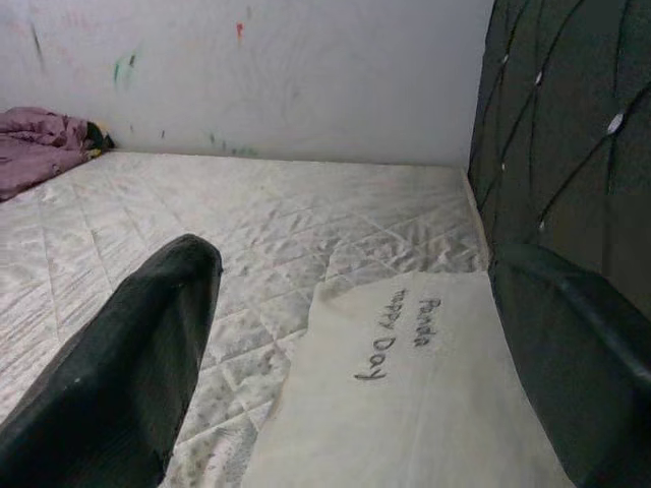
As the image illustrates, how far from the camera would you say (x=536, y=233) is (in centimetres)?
57.3

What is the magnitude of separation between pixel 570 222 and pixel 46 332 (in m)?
0.785

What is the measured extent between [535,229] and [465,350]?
0.272 metres

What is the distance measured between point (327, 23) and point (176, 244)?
4.024ft

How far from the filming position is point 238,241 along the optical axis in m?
0.914

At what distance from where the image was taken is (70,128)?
139.4 centimetres

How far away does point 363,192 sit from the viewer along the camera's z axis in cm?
111.3

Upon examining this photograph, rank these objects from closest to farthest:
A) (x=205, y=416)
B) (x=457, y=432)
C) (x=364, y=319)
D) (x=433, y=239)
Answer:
1. (x=457, y=432)
2. (x=364, y=319)
3. (x=205, y=416)
4. (x=433, y=239)

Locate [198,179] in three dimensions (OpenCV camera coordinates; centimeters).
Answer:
(-37.9, -18.4, 123.0)

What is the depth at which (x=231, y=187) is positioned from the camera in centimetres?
117.0

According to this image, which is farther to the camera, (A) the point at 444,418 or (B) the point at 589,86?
(B) the point at 589,86

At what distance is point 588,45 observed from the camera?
46.0 centimetres

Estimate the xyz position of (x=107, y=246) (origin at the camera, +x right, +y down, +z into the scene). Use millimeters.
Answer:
(-484, 11, 913)

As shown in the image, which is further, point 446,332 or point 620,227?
point 446,332

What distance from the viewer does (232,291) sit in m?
0.764

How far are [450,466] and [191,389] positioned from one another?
10.82 inches

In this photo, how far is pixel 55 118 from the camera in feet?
4.749

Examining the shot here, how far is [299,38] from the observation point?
3.909 feet

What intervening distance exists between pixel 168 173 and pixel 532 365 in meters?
1.339

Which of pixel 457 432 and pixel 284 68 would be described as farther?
pixel 284 68

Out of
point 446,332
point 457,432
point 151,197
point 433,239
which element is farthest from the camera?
point 151,197

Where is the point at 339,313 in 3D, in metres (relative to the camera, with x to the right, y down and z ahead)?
(0.016, 0.094, 0.540)

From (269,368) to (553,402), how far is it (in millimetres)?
567
